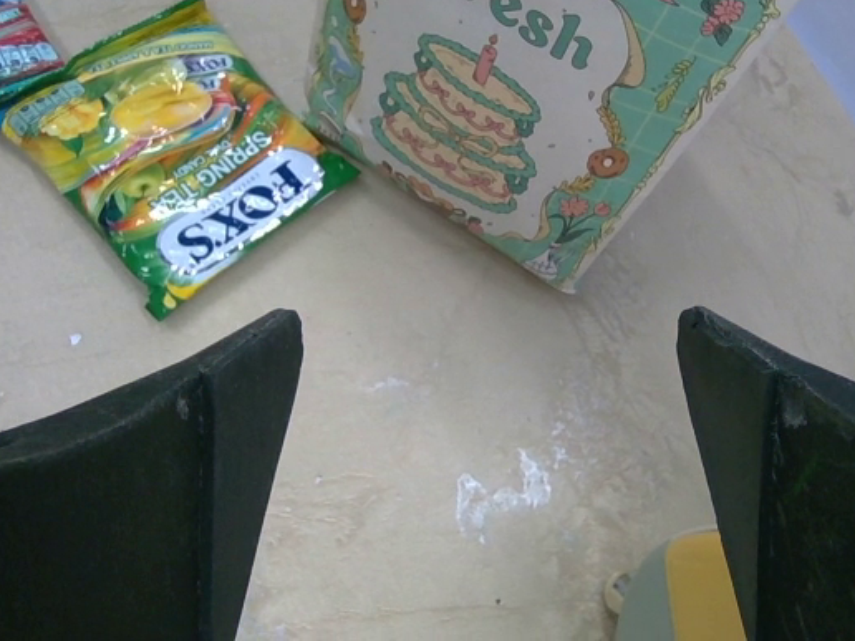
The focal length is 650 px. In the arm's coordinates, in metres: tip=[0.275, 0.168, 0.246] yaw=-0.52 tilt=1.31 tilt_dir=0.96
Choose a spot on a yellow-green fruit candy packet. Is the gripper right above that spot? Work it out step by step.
Yellow-green fruit candy packet: pixel (156, 131)
Going straight down, the gripper lands at: (367, 442)
Offset right in the image ≈ -0.131 m
Offset up in the image ≈ 0.158 m
Image right, in the arm's axes = (cos(yaw), sin(yaw)) = (cos(-0.52), sin(-0.52)) = (0.868, -0.497)
Image up, in the arm's axes = (-sin(yaw), cos(yaw)) = (0.497, 0.868)
Move = offset right · image right + offset up · image up = -0.131 · (0.868, -0.497) + 0.158 · (0.497, 0.868) = (-0.035, 0.202) m
New position = tip + move = (0.275, 0.168) + (-0.035, 0.202) = (0.240, 0.370) m
Length of the move = √((-0.035)² + 0.202²) = 0.205 m
Lined up (within 0.02 m)? 0.205 ≥ 0.02, so no
